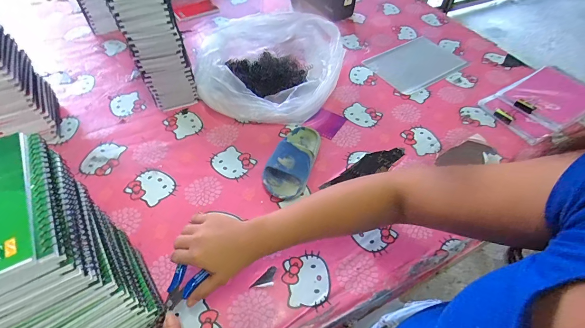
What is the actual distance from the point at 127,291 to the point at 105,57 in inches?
28.84

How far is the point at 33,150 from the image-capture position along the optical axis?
0.852 ft

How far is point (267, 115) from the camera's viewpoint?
0.651 m

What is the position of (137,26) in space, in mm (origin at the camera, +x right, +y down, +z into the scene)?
(-282, -250, 549)

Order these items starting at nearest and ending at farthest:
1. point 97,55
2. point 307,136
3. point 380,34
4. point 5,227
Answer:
point 5,227 → point 307,136 → point 97,55 → point 380,34

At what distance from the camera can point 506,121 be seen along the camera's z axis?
689mm

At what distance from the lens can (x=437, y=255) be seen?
1.652 ft

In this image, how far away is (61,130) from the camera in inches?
25.19

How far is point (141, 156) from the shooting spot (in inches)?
24.03

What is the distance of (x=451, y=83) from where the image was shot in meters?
0.792

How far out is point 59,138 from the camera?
2.051ft

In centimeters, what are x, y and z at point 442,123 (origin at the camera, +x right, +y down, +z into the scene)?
(34.5, -9.2, 69.6)

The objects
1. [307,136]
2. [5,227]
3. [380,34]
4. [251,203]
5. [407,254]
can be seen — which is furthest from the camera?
[380,34]

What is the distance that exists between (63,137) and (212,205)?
0.367 m

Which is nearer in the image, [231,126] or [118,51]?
[231,126]

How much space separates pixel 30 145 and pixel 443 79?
2.791ft

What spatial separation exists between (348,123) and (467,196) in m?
0.397

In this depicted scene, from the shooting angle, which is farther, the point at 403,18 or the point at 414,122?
the point at 403,18

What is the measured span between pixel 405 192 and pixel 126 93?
2.203ft

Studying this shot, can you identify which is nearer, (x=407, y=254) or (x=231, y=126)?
(x=407, y=254)

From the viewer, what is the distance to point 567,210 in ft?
0.700

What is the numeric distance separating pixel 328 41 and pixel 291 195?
1.428 ft

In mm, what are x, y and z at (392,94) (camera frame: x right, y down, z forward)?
(253, -176, 762)
